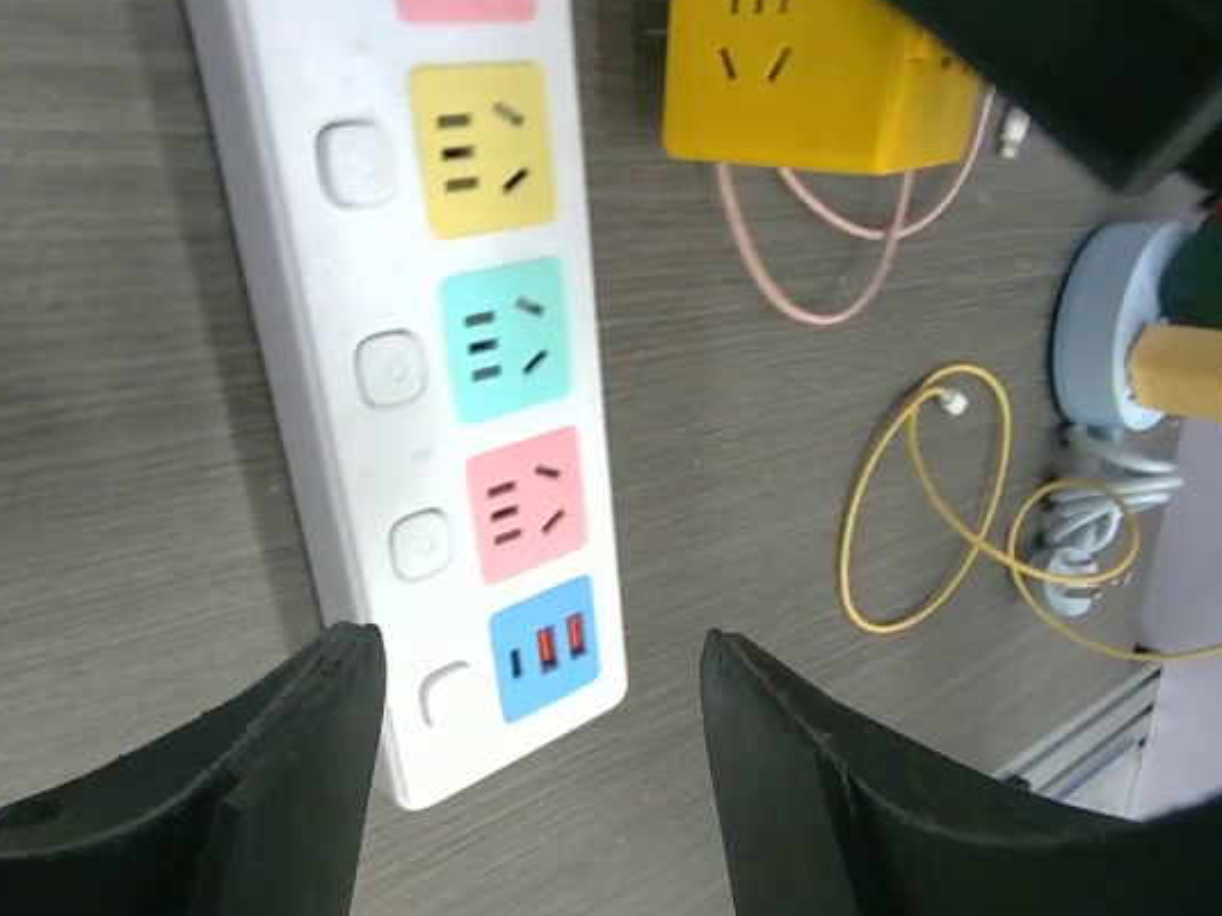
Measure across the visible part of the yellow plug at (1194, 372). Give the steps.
True size ≈ 3.9 cm
Opposite edges: (1188, 416), (1200, 330)
Apparent size = √((1200 − 1188)² + (416 − 330)²) = 87 px
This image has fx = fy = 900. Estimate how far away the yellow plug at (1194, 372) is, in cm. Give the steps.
Depth = focal length × true size ÷ apparent size = 900 × 3.9 ÷ 87 = 40.3 cm
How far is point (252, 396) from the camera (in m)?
0.207
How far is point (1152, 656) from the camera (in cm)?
64.7
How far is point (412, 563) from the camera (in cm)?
21.0
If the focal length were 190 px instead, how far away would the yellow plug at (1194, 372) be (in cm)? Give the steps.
Depth = focal length × true size ÷ apparent size = 190 × 3.9 ÷ 87 = 8.5 cm
